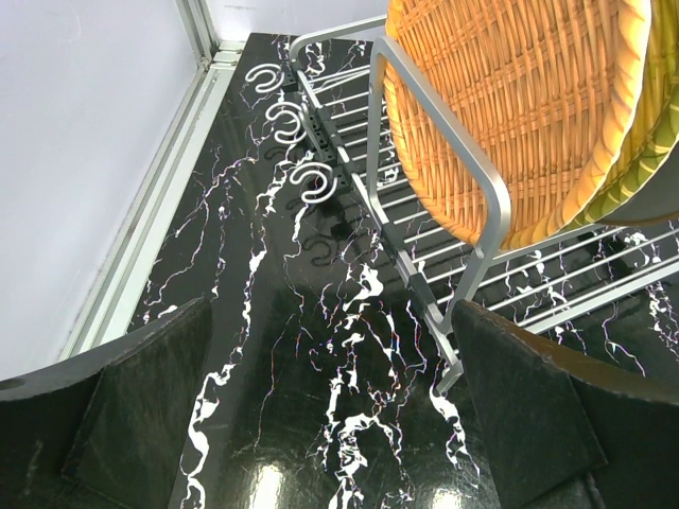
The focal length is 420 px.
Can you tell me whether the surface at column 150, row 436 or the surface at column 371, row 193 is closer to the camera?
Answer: surface at column 150, row 436
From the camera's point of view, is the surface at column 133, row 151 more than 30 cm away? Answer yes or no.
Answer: yes
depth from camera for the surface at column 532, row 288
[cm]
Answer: 42.7
